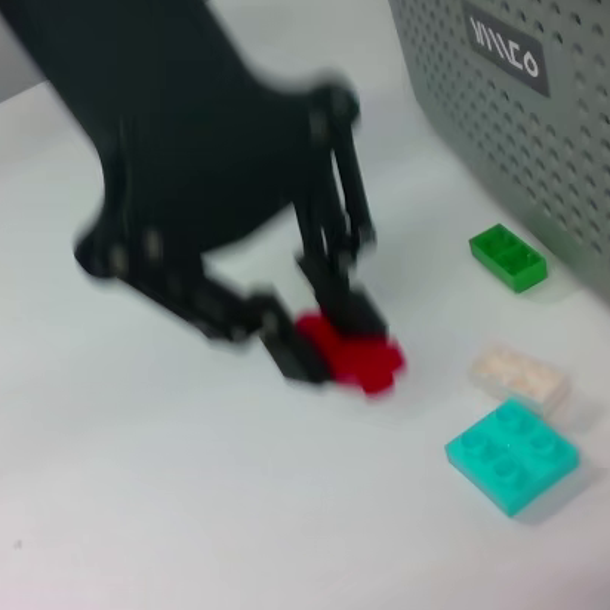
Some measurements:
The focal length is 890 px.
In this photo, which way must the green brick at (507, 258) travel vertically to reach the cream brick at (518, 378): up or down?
down
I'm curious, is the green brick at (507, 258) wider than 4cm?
no
